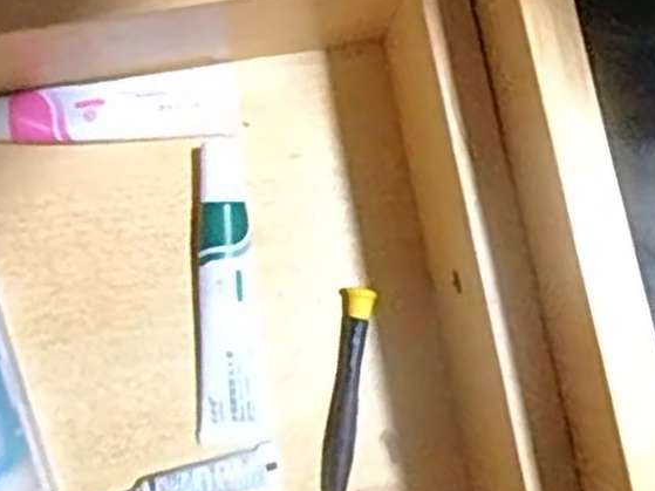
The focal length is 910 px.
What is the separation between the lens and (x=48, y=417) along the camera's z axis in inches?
14.58

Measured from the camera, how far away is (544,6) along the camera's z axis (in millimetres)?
270

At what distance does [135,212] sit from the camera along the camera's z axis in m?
0.380

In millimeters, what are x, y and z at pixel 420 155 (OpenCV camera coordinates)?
(39, -39, 388)

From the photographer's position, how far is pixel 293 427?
0.374 m

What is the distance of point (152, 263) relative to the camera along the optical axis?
14.92 inches

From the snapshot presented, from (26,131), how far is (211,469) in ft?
0.504

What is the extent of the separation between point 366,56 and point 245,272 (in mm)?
105

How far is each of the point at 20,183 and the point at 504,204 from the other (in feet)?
0.647

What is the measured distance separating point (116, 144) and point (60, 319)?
0.246ft

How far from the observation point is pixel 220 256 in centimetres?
36.8

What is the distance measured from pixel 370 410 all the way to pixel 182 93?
15.0cm

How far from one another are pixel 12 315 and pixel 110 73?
0.355 ft

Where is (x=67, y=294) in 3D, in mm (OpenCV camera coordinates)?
(-107, 20, 375)

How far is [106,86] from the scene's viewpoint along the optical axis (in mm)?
370

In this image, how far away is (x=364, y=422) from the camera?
0.379 m

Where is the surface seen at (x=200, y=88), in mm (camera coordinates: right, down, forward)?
(-53, -66, 377)

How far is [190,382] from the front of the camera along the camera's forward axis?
0.375 m
